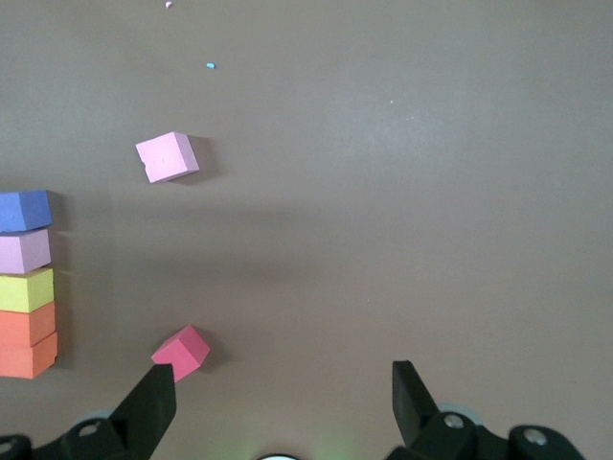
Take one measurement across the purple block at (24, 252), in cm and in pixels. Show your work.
Actual span ~ 6.4 cm
Edge pixels: (22, 233), (26, 272)
Apparent span = sqrt((26 - 22)**2 + (272 - 233)**2) = 39 px
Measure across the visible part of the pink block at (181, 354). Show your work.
Actual span ~ 6.8 cm
Edge pixels: (168, 338), (194, 370)
Apparent span = sqrt((194 - 168)**2 + (370 - 338)**2) = 41 px
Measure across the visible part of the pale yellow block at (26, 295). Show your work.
Actual span ~ 6.5 cm
Edge pixels: (26, 273), (26, 312)
Apparent span = 312 - 273 = 39 px
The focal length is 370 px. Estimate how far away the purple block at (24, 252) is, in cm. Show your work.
Depth = focal length * actual span / apparent span = 370 * 6.4 / 39 = 60.7 cm
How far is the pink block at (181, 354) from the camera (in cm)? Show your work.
Depth = focal length * actual span / apparent span = 370 * 6.8 / 41 = 61.4 cm
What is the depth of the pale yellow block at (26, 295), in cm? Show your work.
Depth = focal length * actual span / apparent span = 370 * 6.5 / 39 = 61.7 cm
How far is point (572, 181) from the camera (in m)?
0.587
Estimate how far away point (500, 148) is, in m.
0.582
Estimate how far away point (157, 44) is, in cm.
57.4
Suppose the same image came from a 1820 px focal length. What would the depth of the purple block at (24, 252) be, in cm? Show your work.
Depth = focal length * actual span / apparent span = 1820 * 6.4 / 39 = 298.7 cm
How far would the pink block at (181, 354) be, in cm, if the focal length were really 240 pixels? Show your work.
Depth = focal length * actual span / apparent span = 240 * 6.8 / 41 = 39.8 cm
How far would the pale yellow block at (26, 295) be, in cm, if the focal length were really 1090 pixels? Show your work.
Depth = focal length * actual span / apparent span = 1090 * 6.5 / 39 = 181.7 cm
